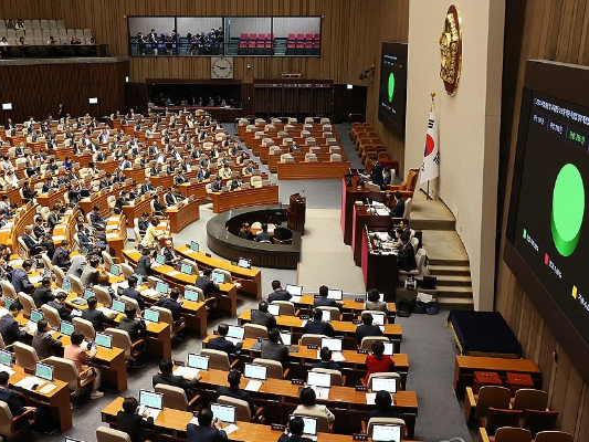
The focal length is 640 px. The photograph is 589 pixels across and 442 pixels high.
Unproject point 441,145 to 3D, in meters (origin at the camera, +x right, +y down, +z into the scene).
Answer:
(3.58, -1.84, 15.69)

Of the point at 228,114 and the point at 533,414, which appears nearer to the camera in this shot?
the point at 533,414

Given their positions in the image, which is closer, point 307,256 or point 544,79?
point 544,79

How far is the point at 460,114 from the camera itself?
13.6 m

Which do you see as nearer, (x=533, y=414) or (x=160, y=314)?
(x=533, y=414)

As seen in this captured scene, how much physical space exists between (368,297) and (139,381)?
394 cm

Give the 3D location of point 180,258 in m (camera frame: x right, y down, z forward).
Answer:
(-2.53, 0.82, 14.29)

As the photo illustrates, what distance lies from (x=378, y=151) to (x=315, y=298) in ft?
51.5

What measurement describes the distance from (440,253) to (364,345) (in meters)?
4.66

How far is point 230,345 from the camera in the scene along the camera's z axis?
909 centimetres

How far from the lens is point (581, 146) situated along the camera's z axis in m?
7.07

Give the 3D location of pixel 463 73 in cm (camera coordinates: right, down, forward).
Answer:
(351, -306, 1338)

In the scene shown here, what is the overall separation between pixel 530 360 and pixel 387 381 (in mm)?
2493

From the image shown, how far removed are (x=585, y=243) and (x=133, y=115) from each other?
27.9 m

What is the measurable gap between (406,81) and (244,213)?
7.45m

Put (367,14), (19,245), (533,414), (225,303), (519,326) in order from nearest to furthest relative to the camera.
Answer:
(533,414)
(519,326)
(225,303)
(19,245)
(367,14)

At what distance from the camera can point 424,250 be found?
1314 centimetres

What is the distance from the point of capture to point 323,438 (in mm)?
6938

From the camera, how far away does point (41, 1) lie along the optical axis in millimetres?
34019

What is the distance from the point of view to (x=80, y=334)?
8.76m

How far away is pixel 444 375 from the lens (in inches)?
393

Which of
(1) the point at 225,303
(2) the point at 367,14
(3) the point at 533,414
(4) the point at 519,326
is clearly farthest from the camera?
(2) the point at 367,14

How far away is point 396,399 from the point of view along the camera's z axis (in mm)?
8009
